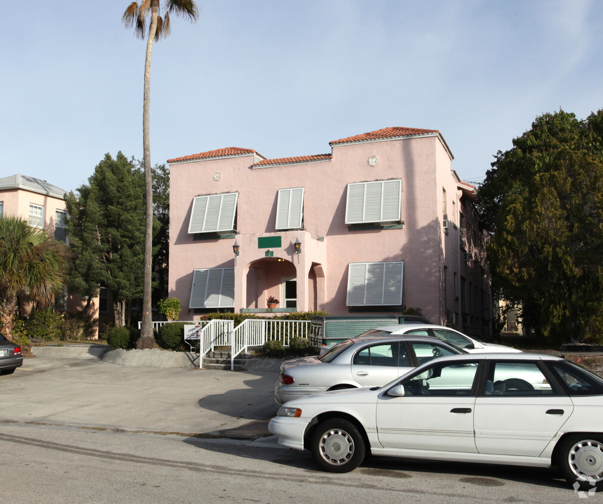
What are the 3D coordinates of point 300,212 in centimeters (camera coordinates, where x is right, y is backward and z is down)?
(-2, -2139, -146)

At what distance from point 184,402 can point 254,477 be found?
5.55m

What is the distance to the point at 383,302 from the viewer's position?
1969cm

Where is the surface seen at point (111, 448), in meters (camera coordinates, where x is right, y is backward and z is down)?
(-2.56, -7.79, 2.64)

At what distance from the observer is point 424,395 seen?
6238 mm

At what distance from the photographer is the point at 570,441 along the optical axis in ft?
19.0

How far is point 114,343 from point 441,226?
11.7m

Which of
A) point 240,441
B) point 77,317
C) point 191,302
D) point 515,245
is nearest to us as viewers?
point 240,441

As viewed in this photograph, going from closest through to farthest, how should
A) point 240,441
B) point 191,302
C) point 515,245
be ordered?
point 240,441 < point 515,245 < point 191,302

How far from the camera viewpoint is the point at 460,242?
25.0 meters

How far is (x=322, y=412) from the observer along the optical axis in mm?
6477

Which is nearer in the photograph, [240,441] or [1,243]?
[240,441]

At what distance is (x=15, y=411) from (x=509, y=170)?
67.8ft

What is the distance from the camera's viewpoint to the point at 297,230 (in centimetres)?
2045

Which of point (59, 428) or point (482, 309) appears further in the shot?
point (482, 309)

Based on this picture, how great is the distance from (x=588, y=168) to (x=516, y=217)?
250 centimetres

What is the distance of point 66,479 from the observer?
6.11 m

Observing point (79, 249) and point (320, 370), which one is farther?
point (79, 249)

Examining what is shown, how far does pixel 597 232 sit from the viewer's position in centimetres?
1670

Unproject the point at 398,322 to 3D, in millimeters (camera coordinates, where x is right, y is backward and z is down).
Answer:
(2314, -13805, 1668)

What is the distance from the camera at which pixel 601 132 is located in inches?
908

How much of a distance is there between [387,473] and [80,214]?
23.1 meters

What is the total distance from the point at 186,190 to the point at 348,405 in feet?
60.4
